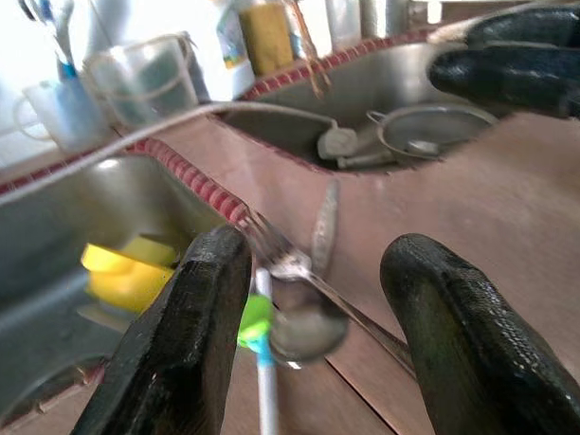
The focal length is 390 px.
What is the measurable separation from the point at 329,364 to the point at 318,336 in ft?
0.046

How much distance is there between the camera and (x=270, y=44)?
1.889 ft

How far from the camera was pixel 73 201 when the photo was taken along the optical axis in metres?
0.450

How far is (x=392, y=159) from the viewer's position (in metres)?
0.596

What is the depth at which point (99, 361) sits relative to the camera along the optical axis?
0.399 m

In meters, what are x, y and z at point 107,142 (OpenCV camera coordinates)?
(-0.224, -0.092, 0.466)

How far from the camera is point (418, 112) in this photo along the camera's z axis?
1.997ft

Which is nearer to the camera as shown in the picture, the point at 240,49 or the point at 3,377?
the point at 3,377

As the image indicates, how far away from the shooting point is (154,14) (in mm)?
508

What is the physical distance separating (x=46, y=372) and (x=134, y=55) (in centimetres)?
35.4

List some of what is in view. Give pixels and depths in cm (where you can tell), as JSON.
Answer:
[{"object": "green band", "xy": [257, 322]}, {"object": "spoon", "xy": [300, 326], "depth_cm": 18.4}, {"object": "fork", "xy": [267, 244], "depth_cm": 24.4}]

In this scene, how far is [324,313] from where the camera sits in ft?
0.615

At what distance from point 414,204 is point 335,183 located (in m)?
0.063

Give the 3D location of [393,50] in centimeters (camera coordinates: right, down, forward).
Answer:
(17.5, -28.1, 63.9)

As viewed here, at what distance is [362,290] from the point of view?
19.9 cm

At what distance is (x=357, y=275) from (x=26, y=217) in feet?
1.324

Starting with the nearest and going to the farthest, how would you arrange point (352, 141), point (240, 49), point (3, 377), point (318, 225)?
point (318, 225) < point (3, 377) < point (240, 49) < point (352, 141)

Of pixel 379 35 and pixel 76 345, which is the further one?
pixel 379 35
